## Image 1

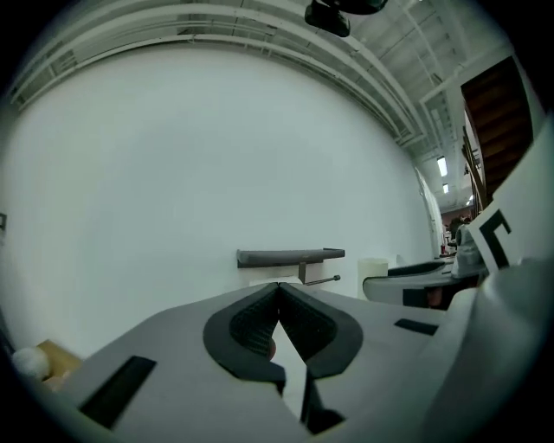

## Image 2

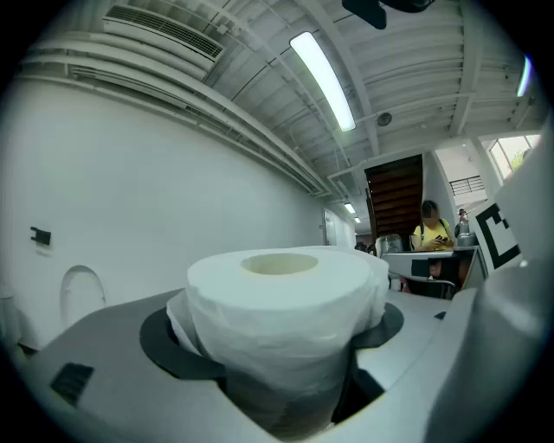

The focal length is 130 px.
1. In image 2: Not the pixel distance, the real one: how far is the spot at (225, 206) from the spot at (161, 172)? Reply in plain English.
I get 83.9 cm.
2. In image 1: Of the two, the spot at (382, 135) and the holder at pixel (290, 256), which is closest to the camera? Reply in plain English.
I'd say the holder at pixel (290, 256).
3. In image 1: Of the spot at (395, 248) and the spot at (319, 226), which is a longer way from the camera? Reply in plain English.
Looks like the spot at (395, 248).
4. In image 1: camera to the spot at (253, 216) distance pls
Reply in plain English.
Around 38.1 cm.
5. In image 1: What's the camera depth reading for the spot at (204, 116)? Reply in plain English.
It's about 38.9 cm away.
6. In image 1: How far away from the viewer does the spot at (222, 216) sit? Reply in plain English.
It's about 34.5 cm away.
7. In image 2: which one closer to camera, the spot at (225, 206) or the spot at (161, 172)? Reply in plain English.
The spot at (161, 172), I think.
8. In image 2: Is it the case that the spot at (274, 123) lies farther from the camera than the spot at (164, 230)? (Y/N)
Y
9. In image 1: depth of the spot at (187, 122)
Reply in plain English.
Depth: 35.7 cm.
